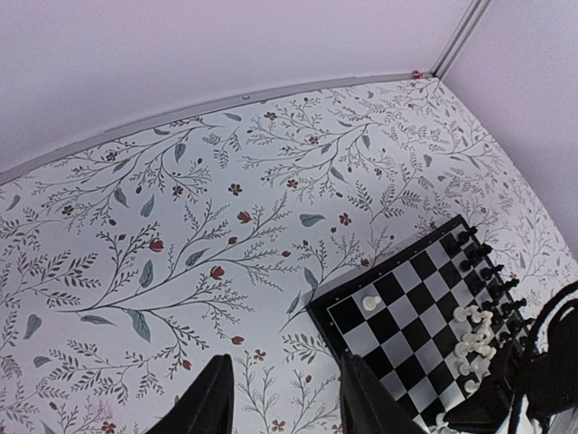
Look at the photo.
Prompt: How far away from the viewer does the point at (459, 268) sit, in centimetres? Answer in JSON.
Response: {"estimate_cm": 36.8}

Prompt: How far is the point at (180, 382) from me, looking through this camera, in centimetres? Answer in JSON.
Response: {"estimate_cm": 25.3}

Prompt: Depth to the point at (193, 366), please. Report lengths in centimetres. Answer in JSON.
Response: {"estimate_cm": 26.4}

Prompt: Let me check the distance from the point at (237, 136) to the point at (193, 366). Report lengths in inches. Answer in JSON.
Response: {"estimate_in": 11.7}

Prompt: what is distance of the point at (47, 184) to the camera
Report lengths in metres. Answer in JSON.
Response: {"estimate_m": 0.315}

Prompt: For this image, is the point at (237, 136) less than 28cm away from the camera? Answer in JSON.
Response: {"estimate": false}

